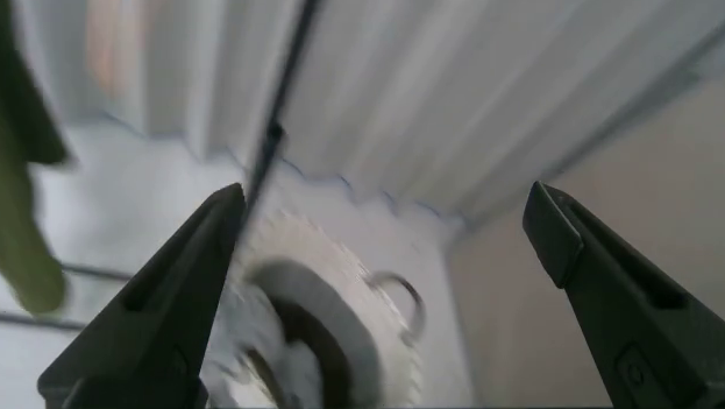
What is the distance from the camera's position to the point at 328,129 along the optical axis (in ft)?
4.159

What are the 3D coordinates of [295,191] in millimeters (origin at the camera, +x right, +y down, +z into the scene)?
(-252, -49, 1406)

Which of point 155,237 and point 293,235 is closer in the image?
point 293,235

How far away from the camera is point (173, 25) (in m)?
0.993

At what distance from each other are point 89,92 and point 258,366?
1.094 metres

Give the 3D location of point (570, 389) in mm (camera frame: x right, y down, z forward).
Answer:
(554, 492, 998)

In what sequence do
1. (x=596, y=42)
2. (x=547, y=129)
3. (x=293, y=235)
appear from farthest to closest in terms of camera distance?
(x=547, y=129), (x=596, y=42), (x=293, y=235)

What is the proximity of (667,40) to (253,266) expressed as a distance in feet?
3.950

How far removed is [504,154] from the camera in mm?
1355

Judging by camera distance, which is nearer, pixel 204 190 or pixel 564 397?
pixel 564 397

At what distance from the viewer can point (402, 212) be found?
1.594 m

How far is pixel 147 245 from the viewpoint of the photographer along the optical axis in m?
1.062

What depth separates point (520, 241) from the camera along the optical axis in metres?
1.273

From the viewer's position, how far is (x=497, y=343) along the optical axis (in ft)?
4.049

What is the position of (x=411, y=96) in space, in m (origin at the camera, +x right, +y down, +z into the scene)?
(0.148, -0.330, 1.146)

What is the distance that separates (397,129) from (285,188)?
1.535ft

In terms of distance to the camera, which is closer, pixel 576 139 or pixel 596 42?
pixel 596 42

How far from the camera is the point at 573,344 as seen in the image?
1.026 meters

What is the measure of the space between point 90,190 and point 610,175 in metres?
1.505

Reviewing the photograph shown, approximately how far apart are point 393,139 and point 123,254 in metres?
0.876

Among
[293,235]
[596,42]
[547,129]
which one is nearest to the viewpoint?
[293,235]

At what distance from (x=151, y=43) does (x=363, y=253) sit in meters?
0.930

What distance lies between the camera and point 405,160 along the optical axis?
135.2cm
